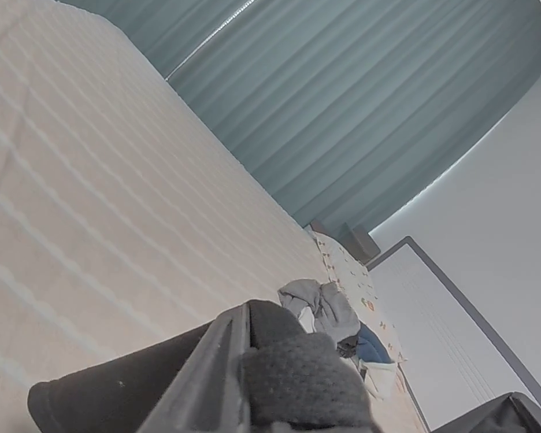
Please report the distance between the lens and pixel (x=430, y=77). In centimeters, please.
167.4 centimeters
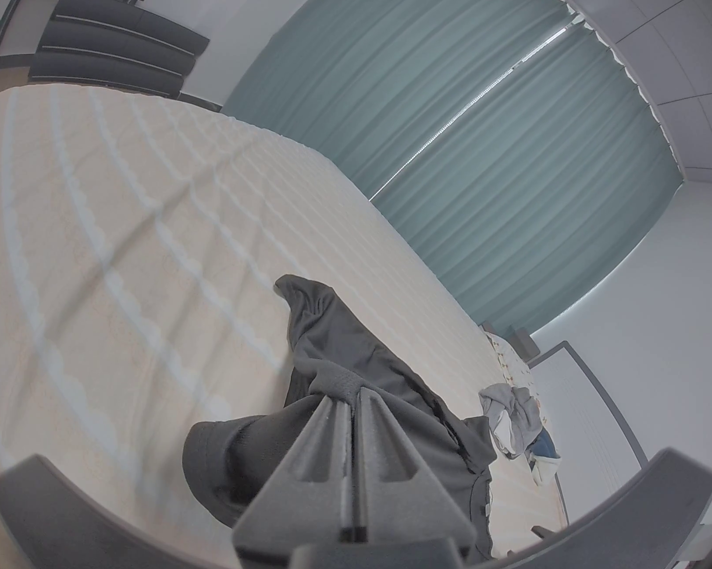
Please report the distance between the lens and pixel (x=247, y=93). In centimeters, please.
145.9 centimeters
